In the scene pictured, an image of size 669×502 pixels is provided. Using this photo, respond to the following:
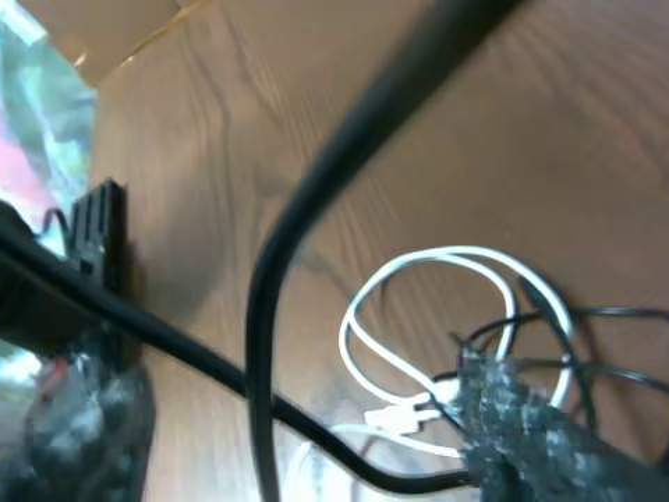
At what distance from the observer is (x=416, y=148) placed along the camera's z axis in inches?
13.67

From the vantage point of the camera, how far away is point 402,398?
9.99 inches

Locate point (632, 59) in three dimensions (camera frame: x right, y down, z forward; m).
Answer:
(0.192, -0.124, 0.306)

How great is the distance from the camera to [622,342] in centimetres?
22.5

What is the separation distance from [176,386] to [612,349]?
0.898 ft

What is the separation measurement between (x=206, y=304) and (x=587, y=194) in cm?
27.2

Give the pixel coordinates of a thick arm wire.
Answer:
(261,321)

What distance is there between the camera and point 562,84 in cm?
32.0

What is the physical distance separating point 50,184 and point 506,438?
3.361 feet

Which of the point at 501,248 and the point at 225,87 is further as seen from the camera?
the point at 225,87

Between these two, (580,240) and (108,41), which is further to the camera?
(108,41)

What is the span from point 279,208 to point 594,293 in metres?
0.23

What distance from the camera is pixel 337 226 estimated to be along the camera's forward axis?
33.9 centimetres

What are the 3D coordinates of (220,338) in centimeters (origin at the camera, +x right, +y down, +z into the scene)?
(-8.5, 6.5, 33.2)

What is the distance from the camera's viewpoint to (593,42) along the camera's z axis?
32.7 centimetres

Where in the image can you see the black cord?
(629, 314)

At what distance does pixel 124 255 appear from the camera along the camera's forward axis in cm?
44.2

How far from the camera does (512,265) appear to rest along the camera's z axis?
0.875 ft

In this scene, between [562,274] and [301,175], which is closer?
[562,274]

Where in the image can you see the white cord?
[448,257]
